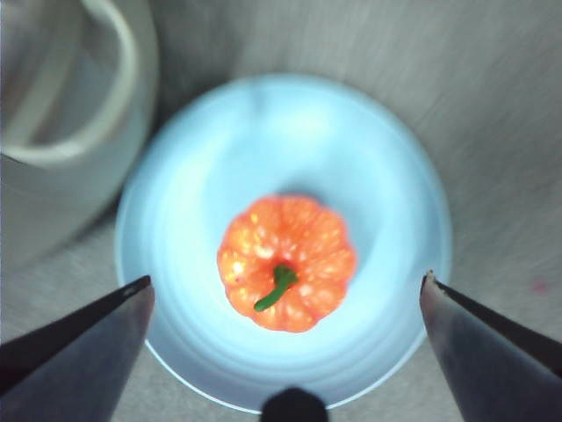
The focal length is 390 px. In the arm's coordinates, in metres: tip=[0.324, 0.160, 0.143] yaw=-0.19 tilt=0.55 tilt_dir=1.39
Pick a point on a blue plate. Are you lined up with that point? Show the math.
Blue plate: at (201, 157)
Going straight down, the gripper lands at: (287, 285)
Offset right in the image ≈ -0.058 m
Offset up in the image ≈ 0.083 m
Image right, in the arm's axes = (cos(yaw), sin(yaw)) = (cos(-0.19), sin(-0.19)) = (0.982, -0.189)
Image up, in the arm's axes = (-sin(yaw), cos(yaw)) = (0.189, 0.982)
Move = offset right · image right + offset up · image up = -0.058 · (0.982, -0.189) + 0.083 · (0.189, 0.982) = (-0.041, 0.092) m
New position = tip + move = (0.324, 0.160) + (-0.041, 0.092) = (0.283, 0.252) m
Length of the move = √((-0.041)² + 0.092²) = 0.101 m
Lined up (within 0.02 m)? 0.101 ≥ 0.02, so no
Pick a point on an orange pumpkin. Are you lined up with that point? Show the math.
Orange pumpkin: at (287, 262)
Going straight down, the gripper lands at: (287, 285)
Offset right in the image ≈ 0.000 m
Offset up in the image ≈ 0.011 m
Image right, in the arm's axes = (cos(yaw), sin(yaw)) = (cos(-0.19), sin(-0.19)) = (0.982, -0.189)
Image up, in the arm's axes = (-sin(yaw), cos(yaw)) = (0.189, 0.982)
Move = offset right · image right + offset up · image up = 0.000 · (0.982, -0.189) + 0.011 · (0.189, 0.982) = (0.002, 0.011) m
New position = tip + move = (0.324, 0.160) + (0.002, 0.011) = (0.326, 0.171) m
Length of the move = √(0.002² + 0.011²) = 0.011 m
Lined up (within 0.02 m)? 0.011 < 0.02, so yes
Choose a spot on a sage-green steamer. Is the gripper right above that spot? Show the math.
Sage-green steamer: at (54, 105)
Going straight down, the gripper lands at: (287, 285)
Offset right in the image ≈ -0.093 m
Offset up in the image ≈ 0.070 m
Image right, in the arm's axes = (cos(yaw), sin(yaw)) = (cos(-0.19), sin(-0.19)) = (0.982, -0.189)
Image up, in the arm's axes = (-sin(yaw), cos(yaw)) = (0.189, 0.982)
Move = offset right · image right + offset up · image up = -0.093 · (0.982, -0.189) + 0.070 · (0.189, 0.982) = (-0.078, 0.086) m
New position = tip + move = (0.324, 0.160) + (-0.078, 0.086) = (0.246, 0.246) m
Length of the move = √((-0.078)² + 0.086²) = 0.116 m
Lined up (within 0.02 m)? 0.116 ≥ 0.02, so no
